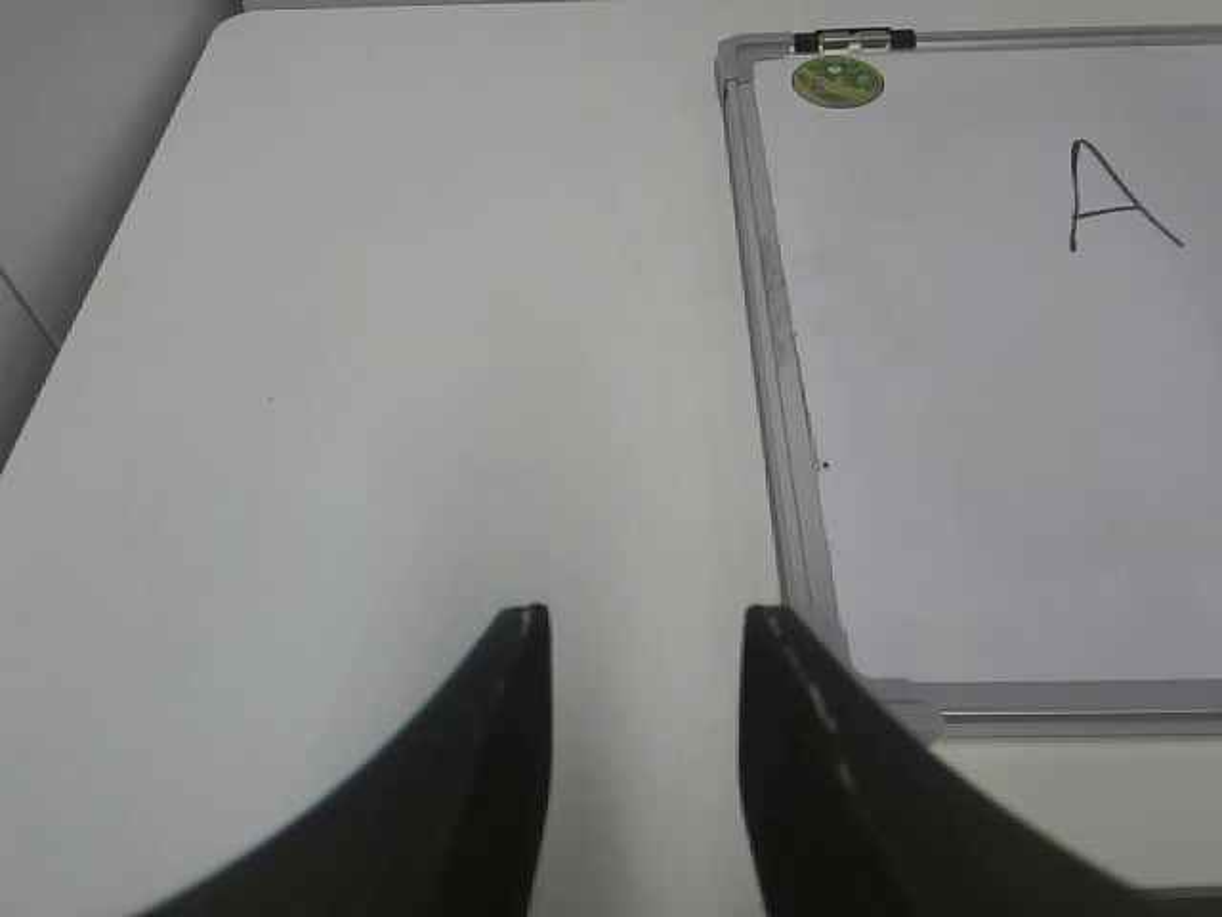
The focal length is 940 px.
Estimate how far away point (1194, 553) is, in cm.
38.5
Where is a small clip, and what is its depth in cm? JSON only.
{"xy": [858, 39], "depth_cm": 63.1}
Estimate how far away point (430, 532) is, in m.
0.411
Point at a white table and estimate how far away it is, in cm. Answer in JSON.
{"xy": [384, 344], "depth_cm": 48.2}
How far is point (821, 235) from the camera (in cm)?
51.2
